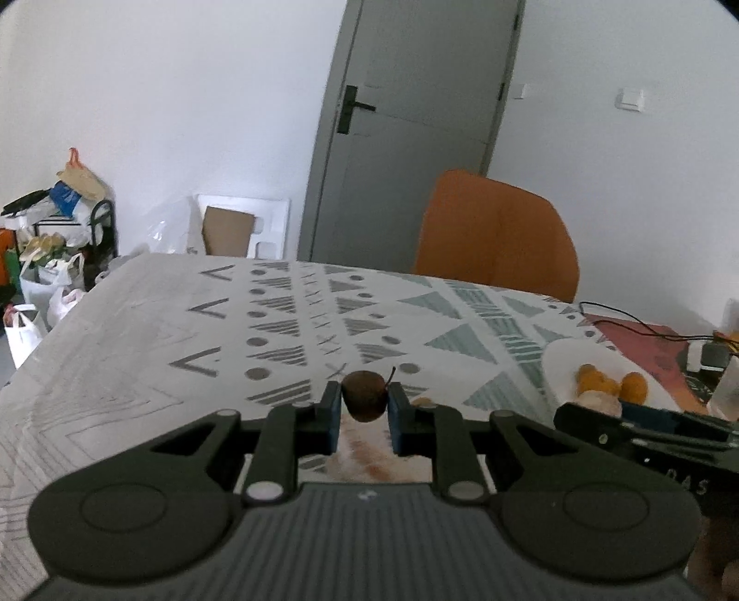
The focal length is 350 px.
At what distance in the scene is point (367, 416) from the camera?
5.35 inches

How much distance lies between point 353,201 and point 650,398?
1.48m

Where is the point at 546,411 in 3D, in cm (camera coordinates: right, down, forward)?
(16.4, 9.4, 27.5)

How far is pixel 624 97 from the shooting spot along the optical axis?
28.53 inches

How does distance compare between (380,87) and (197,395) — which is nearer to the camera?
(197,395)

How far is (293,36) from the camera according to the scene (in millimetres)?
1128

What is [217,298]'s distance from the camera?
1.088 ft

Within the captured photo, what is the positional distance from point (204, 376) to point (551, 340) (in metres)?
0.40

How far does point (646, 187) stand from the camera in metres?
0.73

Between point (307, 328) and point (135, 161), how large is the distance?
156.2 centimetres

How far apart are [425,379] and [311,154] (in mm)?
1410

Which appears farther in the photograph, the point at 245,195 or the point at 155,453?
the point at 245,195

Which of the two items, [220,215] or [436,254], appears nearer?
[436,254]

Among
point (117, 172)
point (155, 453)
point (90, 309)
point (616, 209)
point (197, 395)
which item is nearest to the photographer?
point (155, 453)

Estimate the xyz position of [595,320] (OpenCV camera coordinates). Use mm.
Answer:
(410, 20, 520)

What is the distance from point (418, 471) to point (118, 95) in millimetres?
1830

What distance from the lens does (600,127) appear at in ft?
2.87

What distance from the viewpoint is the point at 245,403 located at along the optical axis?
0.724ft

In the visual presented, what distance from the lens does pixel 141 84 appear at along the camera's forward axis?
41.79 inches

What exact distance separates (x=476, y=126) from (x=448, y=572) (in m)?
1.81

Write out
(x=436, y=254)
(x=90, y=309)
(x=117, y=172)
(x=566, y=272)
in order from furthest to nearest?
1. (x=117, y=172)
2. (x=566, y=272)
3. (x=436, y=254)
4. (x=90, y=309)

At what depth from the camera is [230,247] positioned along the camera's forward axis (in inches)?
59.22

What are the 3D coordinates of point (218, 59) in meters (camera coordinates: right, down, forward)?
(-0.651, -1.094, 1.108)
